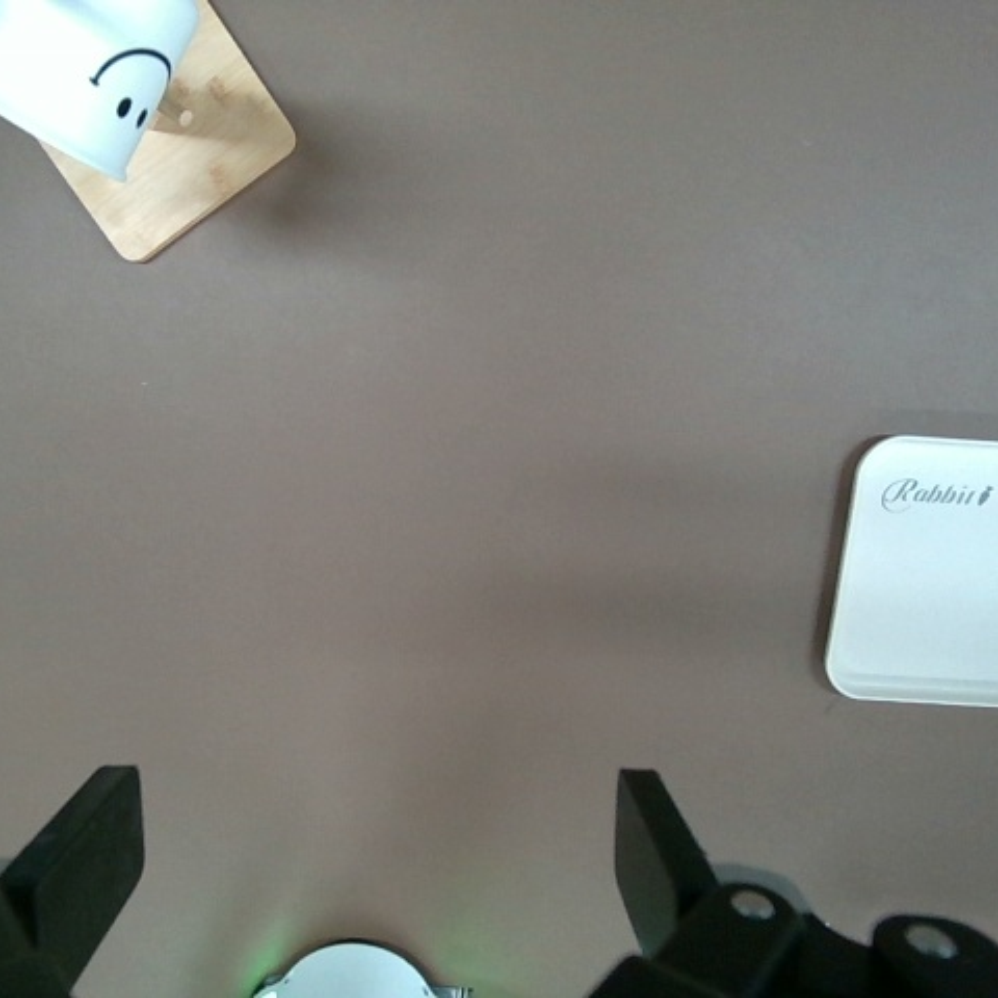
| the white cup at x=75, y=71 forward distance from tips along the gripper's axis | 18.5 centimeters. |
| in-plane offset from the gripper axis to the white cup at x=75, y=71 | Left by 13.6 centimeters and up by 22.7 centimeters. |
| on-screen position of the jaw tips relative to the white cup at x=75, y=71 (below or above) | Below. |
